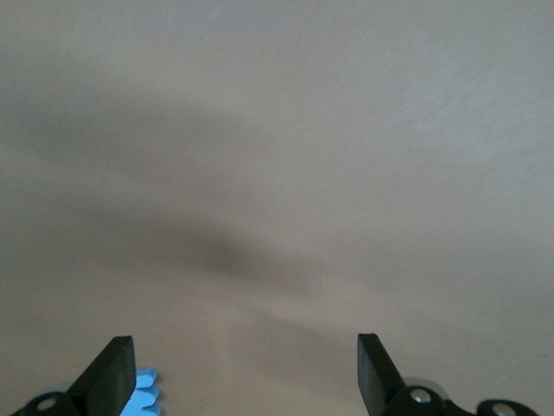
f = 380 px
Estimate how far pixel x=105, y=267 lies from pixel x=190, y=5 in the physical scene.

16.8 cm

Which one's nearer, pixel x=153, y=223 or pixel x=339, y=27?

pixel x=339, y=27

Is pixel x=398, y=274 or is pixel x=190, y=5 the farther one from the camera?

pixel x=398, y=274

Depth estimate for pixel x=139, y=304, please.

25.1 cm

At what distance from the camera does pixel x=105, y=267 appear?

24.5 cm

